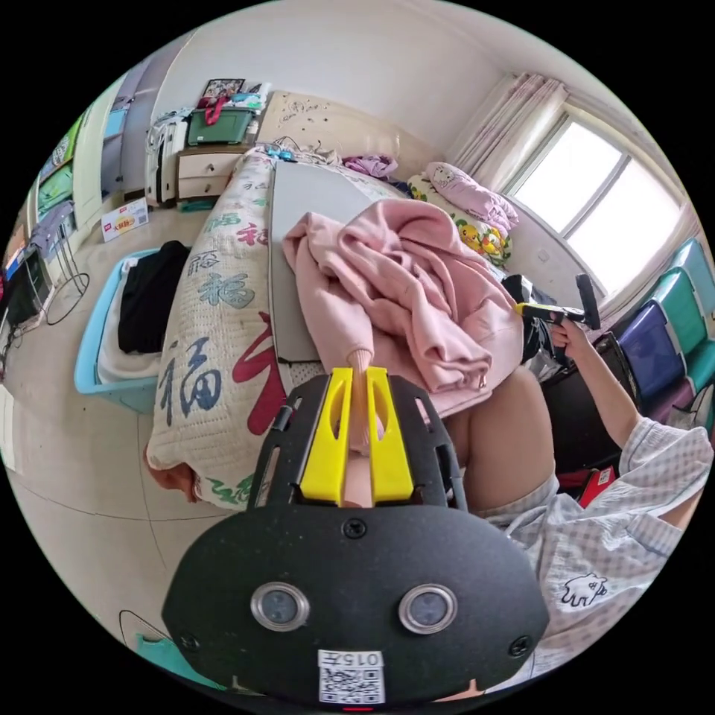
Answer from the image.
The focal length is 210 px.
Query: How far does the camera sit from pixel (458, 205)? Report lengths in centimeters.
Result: 110.3 cm, roughly.
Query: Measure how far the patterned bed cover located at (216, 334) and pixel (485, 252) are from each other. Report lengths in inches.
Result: Somewhere around 63.0 in.
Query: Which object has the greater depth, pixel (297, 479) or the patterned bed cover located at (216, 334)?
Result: The farther one is the patterned bed cover located at (216, 334).
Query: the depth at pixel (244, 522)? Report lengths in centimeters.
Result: I'd say 4.3 cm.
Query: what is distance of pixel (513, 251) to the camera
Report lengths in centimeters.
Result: I'd say 131.4 cm.
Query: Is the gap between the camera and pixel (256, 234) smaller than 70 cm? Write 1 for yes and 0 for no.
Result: 1
